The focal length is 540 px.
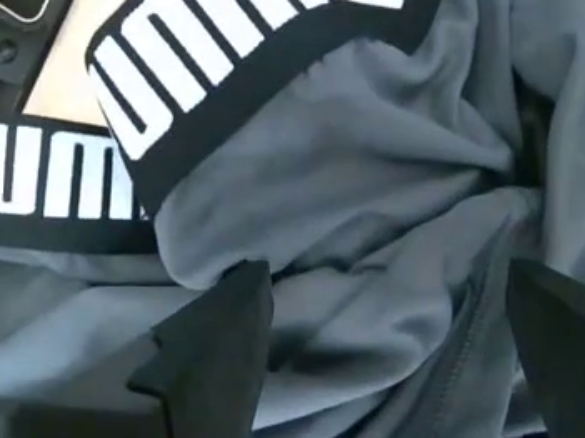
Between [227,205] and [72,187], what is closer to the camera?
[227,205]

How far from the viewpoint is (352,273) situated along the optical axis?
0.402 ft

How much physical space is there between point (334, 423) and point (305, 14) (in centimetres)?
9.1

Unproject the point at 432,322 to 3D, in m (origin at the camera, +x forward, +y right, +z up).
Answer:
(0.116, 0.031, -0.022)

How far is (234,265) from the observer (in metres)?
0.123

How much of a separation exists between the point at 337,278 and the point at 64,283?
0.080m

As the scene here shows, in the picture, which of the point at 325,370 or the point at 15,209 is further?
the point at 15,209

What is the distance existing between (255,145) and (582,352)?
7.6 centimetres

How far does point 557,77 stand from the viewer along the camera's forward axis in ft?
0.428

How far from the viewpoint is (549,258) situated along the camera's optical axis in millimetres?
117

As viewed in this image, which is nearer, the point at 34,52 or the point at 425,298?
the point at 425,298

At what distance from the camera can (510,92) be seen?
134mm

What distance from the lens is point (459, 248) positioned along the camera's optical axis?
0.397 feet

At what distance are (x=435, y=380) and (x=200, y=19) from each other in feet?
0.318

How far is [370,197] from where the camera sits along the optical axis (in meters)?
0.125

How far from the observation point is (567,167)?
0.396 ft

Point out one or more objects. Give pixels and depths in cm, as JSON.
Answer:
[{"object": "dark grey shorts", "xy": [437, 187], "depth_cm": 12.7}]

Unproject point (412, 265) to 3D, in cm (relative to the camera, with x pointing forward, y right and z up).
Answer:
(11.9, 2.7, -1.0)
